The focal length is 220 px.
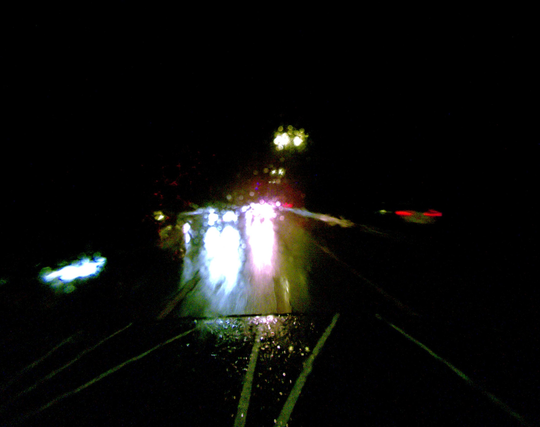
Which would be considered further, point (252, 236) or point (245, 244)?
point (252, 236)

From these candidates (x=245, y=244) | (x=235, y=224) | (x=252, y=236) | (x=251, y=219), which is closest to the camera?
(x=245, y=244)

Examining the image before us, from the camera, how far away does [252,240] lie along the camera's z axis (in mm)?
10051

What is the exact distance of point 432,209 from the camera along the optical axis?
30.6 feet

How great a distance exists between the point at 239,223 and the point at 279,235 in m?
7.60

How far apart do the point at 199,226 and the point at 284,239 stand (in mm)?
8813

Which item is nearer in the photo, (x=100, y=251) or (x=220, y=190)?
(x=100, y=251)

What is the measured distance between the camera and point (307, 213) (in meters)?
20.1

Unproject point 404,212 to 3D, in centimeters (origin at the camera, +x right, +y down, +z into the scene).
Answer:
(637, -5, 1062)

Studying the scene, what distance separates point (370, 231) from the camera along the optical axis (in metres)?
7.21

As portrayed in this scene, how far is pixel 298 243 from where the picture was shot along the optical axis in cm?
912

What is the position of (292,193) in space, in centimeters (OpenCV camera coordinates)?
(316, -284, 3068)

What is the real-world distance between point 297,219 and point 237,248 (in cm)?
1208

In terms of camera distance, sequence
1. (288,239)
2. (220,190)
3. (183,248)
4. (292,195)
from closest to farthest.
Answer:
(183,248), (288,239), (292,195), (220,190)

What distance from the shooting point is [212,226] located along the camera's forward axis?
52.7 ft

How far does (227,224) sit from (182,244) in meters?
9.73

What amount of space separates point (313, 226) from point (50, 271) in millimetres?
13035

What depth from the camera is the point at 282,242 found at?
931cm

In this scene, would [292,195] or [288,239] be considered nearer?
[288,239]

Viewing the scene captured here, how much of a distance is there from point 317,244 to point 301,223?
8.02 metres

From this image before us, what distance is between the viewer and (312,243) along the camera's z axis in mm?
8925

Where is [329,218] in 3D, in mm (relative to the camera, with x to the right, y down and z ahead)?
(3608, 285, 13553)

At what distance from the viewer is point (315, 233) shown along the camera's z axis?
11589mm
